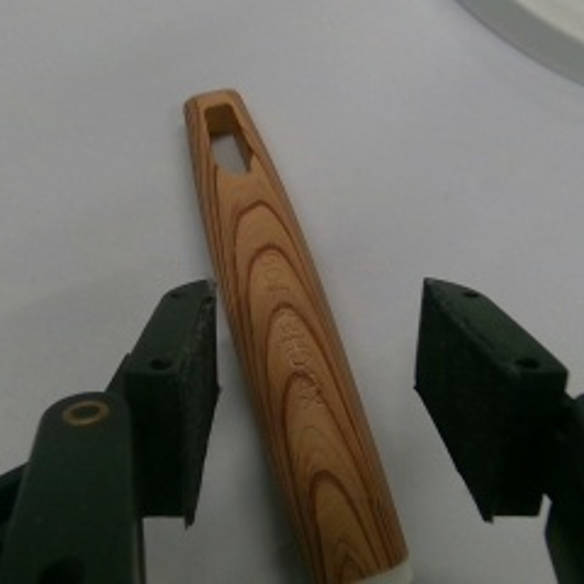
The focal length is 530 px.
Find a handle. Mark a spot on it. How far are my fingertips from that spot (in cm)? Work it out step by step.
Where the fingertips would meet: pixel (308, 327), depth: about 11.4 cm
Handle: pixel (290, 354), depth: about 10.8 cm
Ahead = object depth - fingertip depth = 10.8 - 11.4 = -0.6 cm
Right of the fingertips: about -0.4 cm
Down from the fingertips: about 0.5 cm
Straight-line distance = sqrt(ahead^2 + right^2 + down^2) = sqrt((-0.6)^2 + (-0.4)^2 + 0.5^2) = 0.9 cm
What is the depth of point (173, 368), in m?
0.070
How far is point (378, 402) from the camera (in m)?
0.126
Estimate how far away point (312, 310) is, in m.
0.112
